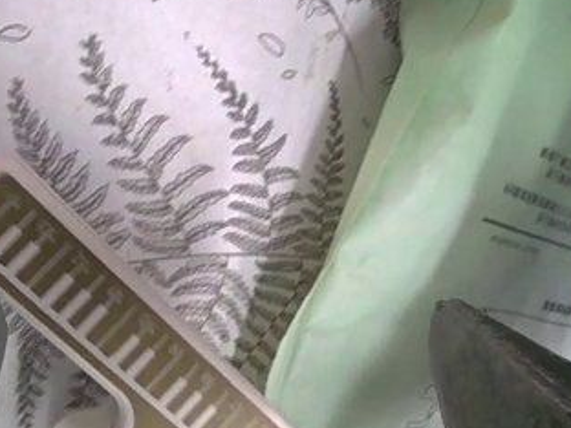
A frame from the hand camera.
By my estimate, the surface at 249,375 is 20.5 centimetres from the camera.
From where the picture was taken, the surface at 213,181 is about 19.2 centimetres away.
The range from the camera to the surface at 387,127 is 20.1 centimetres.
